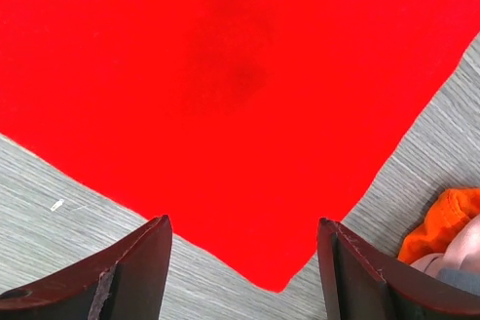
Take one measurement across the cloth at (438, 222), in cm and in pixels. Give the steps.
Physical span ≈ 2.1 cm
Edge pixels: (427, 212), (454, 237)
Apparent span = √((454 - 427)² + (237 - 212)²) = 37 px
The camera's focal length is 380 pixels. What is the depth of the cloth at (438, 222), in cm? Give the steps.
Distance = focal length · physical span / apparent span = 380 · 2.1 / 37 = 21.6 cm
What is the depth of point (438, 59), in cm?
20.4
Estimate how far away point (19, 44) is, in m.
0.16
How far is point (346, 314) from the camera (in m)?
0.11
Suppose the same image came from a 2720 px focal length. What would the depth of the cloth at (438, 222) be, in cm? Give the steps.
Distance = focal length · physical span / apparent span = 2720 · 2.1 / 37 = 154.4 cm
